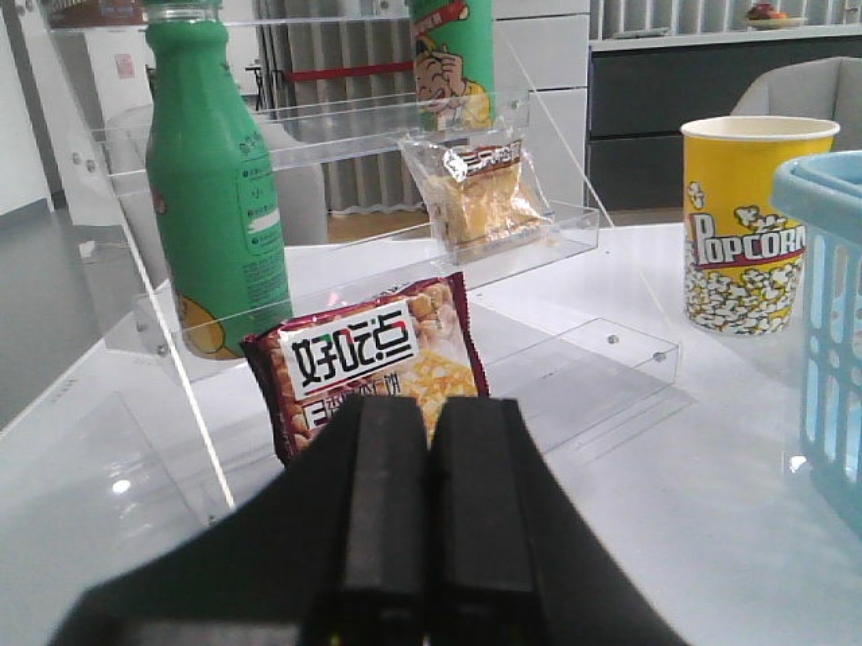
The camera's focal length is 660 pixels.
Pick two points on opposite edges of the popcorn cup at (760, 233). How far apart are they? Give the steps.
Actual span ≈ 19.7 cm
Edges: (760, 116), (760, 334)
Span in pixels = 334 - 116 = 218 px
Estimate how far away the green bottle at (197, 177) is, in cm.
34.6
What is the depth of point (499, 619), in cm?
6.9
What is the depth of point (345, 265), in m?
0.85
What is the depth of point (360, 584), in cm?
7.1
